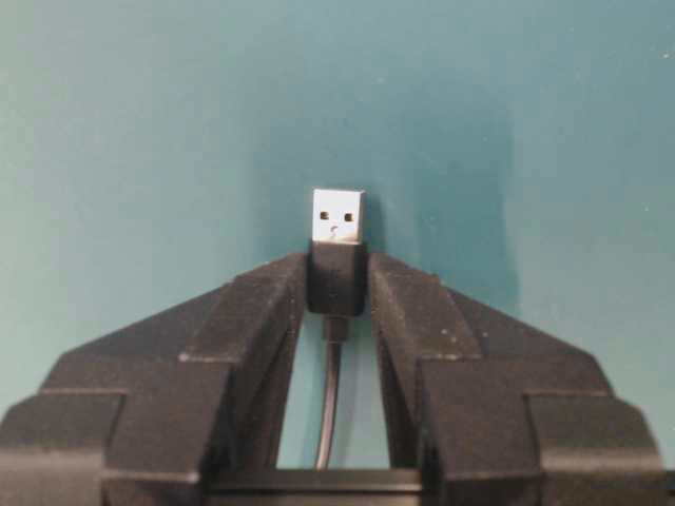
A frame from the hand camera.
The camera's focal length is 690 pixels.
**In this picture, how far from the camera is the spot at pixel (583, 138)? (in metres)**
Estimated at 0.167 m.

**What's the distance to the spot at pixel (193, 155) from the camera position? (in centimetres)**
Estimated at 16.7 cm.

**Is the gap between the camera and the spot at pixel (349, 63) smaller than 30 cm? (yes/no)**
Yes.

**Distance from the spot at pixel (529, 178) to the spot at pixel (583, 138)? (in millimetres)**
Straight line: 16 mm.

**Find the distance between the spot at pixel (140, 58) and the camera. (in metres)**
0.163 m.

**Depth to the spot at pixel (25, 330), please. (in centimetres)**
Roughly 17.6 cm.

